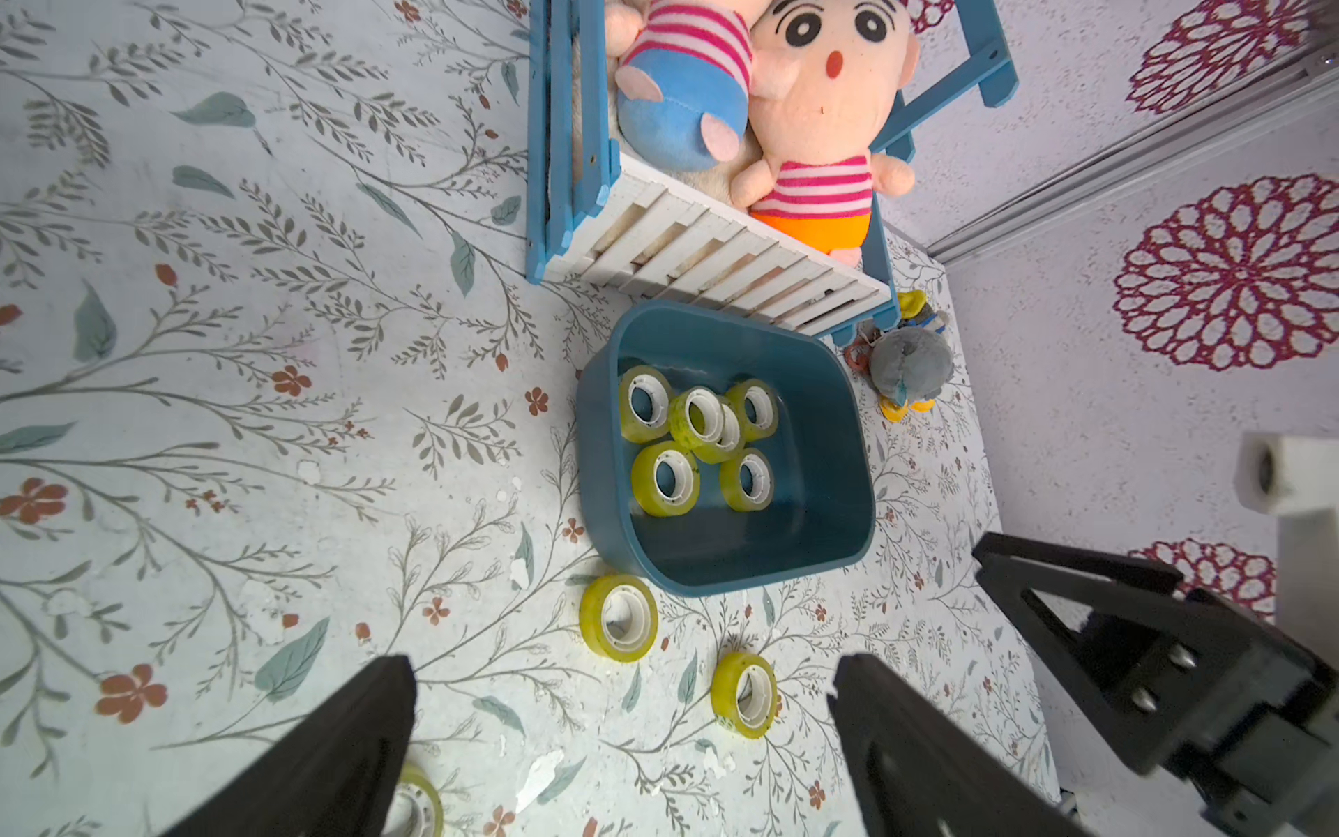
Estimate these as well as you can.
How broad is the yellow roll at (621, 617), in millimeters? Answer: 50
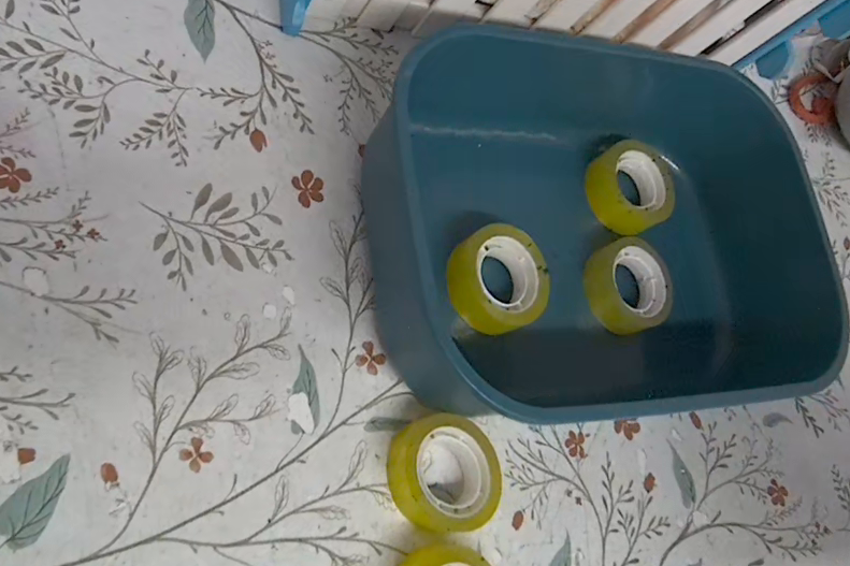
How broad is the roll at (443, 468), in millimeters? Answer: 51
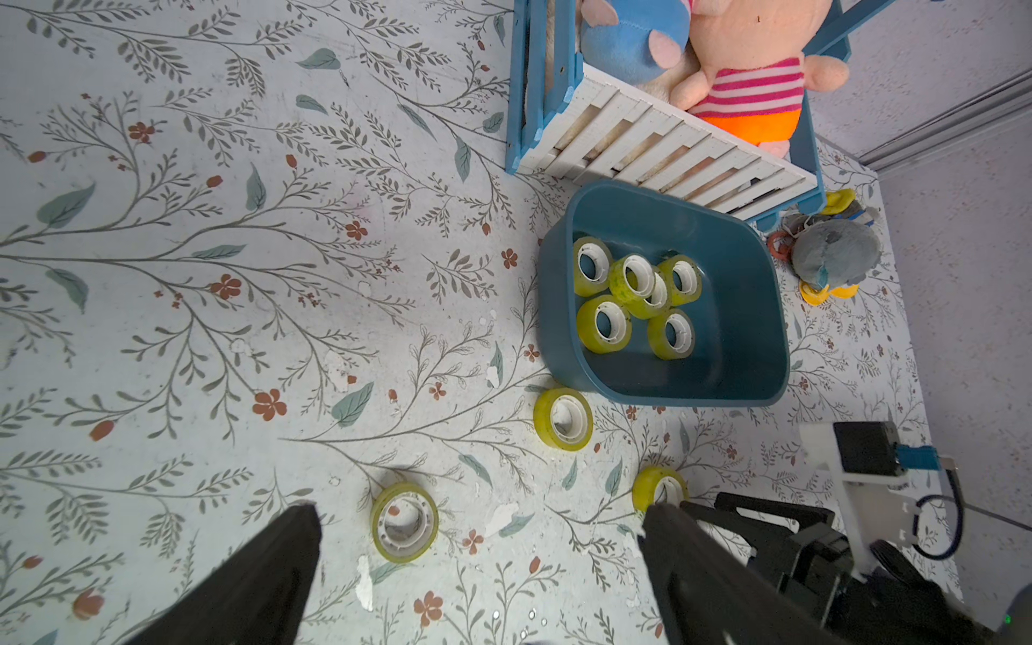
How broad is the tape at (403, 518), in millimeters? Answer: 43
